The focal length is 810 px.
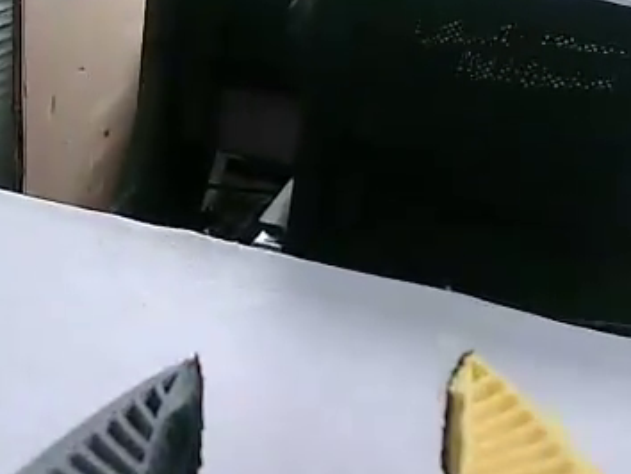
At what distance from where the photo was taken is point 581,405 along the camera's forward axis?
0.380m

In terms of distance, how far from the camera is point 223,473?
0.972ft

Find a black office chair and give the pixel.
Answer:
(532, 157)

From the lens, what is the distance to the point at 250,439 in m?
0.312

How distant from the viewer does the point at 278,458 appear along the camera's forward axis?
30.8cm

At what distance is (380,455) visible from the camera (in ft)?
1.058
